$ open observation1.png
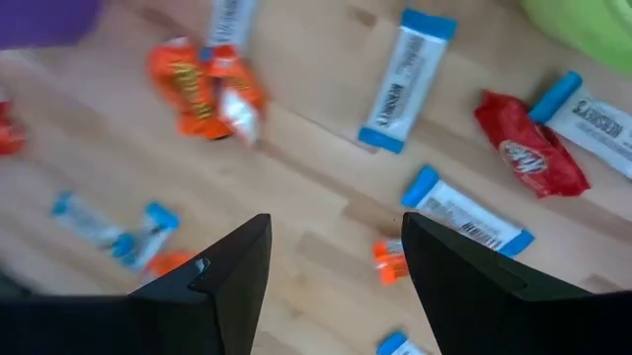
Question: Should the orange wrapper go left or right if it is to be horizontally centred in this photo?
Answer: Right

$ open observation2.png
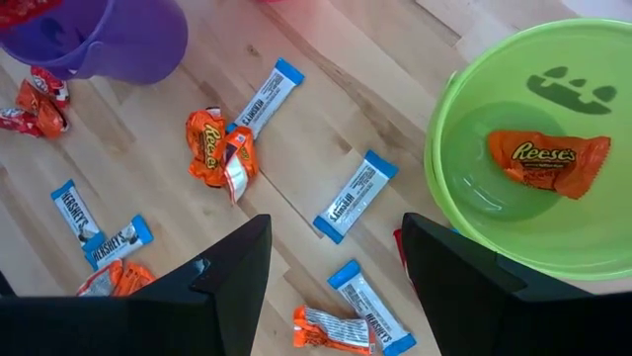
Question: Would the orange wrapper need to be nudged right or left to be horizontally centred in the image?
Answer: Left

